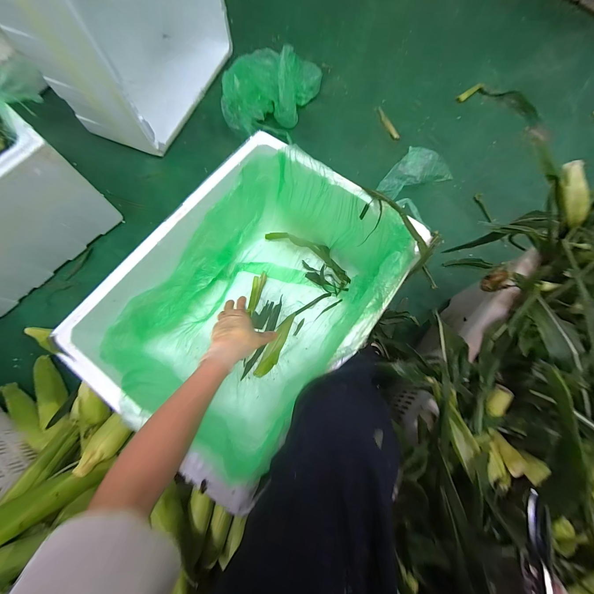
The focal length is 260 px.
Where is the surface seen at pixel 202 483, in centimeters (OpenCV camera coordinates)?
(-14.2, 27.8, 38.9)

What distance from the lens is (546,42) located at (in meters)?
1.170

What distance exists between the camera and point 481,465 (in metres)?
0.342

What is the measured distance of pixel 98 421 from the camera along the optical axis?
0.579 metres

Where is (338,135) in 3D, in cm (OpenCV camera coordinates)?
(15.8, -61.2, 98.9)

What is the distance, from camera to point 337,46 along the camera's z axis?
111.1cm

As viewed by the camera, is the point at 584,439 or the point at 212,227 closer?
the point at 584,439

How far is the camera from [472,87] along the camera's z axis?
1.035m

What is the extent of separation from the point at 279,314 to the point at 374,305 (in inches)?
13.54

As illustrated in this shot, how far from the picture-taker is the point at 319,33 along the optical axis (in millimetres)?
1122

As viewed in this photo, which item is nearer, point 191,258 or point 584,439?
point 584,439

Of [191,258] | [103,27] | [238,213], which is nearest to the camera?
[191,258]

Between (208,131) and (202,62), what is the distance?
463 mm

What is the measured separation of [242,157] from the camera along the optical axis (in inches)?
22.26

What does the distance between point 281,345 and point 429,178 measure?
77.7cm

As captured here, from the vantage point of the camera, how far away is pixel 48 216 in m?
0.689

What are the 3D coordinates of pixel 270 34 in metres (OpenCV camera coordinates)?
(-0.112, -1.118, 1.110)

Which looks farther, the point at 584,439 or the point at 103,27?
the point at 103,27

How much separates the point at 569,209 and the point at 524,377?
10.93 inches

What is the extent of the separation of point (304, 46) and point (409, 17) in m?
0.505

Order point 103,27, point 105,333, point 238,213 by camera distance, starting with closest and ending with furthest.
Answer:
point 105,333 → point 238,213 → point 103,27

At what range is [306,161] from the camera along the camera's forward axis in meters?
0.547

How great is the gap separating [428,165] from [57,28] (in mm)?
1050
